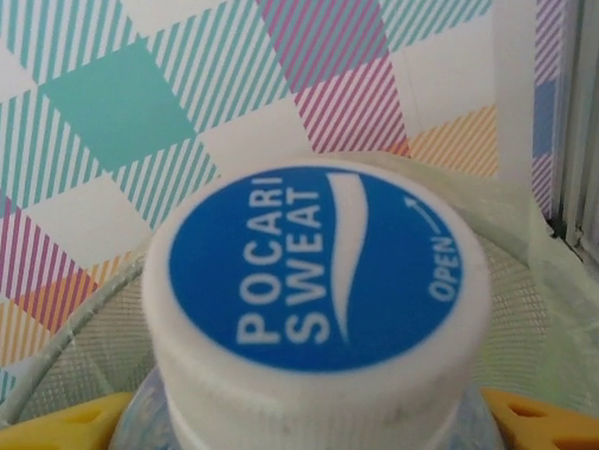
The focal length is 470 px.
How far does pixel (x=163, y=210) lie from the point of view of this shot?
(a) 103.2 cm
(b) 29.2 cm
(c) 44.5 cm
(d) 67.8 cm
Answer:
c
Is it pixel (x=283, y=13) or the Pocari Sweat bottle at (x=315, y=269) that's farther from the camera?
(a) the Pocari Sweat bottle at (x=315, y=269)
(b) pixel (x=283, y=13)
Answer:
b
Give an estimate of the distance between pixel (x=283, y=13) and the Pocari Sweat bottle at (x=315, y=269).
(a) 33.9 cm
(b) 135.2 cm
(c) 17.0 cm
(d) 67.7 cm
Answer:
a
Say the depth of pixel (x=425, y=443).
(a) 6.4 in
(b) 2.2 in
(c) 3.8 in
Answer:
b
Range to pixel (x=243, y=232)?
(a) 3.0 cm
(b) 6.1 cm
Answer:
b
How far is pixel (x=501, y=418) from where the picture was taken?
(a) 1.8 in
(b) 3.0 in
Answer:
b
